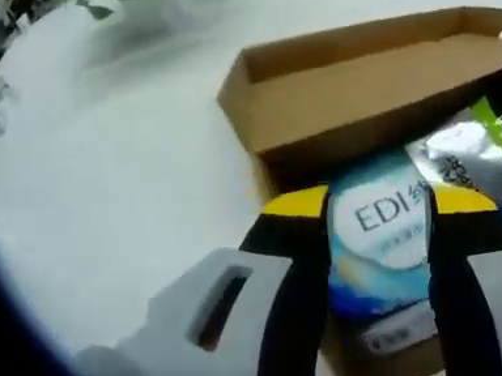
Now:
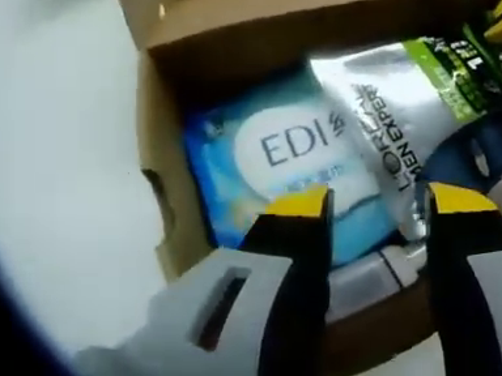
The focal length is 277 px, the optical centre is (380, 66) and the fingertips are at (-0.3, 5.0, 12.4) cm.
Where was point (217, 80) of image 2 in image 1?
[309, 164]
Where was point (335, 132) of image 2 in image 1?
[414, 200]
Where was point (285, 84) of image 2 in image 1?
[370, 163]
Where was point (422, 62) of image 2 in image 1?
[489, 126]
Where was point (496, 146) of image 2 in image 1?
out of view
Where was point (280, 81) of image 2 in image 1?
[365, 161]
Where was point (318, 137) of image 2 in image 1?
[401, 206]
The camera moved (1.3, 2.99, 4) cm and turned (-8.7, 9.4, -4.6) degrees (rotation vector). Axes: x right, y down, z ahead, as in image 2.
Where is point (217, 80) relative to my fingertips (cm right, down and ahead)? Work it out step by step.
Same point in image 1: (309, 164)
Lens distortion: too large to triangulate
Depth by eye ~ 13.7 cm
Right of the camera ~ -9.2 cm
Down from the camera ~ 0.8 cm
From the fingertips = (right, down, depth) - fingertips = (-9.2, 0.8, 13.7) - (-0.3, 5.0, 12.4) = (-8.9, -4.2, 1.3) cm
Between the fingers? no
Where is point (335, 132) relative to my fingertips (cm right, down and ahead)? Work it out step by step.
Same point in image 1: (414, 200)
Lens distortion: too large to triangulate
Depth by eye ~ 15.2 cm
Right of the camera ~ -2.5 cm
Down from the camera ~ 3.8 cm
From the fingertips = (right, down, depth) - fingertips = (-2.5, 3.8, 15.2) - (-0.3, 5.0, 12.4) = (-2.2, -1.2, 2.8) cm
Between the fingers? no
